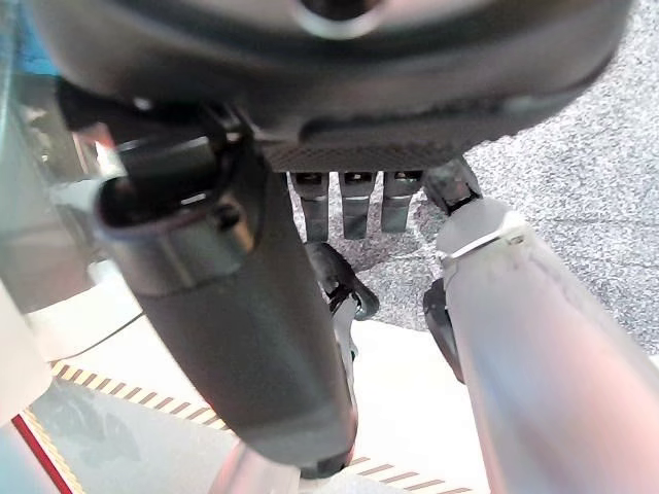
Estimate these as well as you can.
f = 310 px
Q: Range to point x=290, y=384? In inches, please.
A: 3.1 inches
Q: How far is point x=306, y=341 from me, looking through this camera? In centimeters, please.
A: 7.8 centimeters
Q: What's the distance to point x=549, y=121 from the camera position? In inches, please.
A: 19.2 inches
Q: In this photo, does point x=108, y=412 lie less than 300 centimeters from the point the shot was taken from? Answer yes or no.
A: yes
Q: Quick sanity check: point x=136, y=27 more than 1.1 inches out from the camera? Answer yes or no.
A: yes
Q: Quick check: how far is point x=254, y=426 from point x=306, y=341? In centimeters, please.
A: 2.9 centimeters
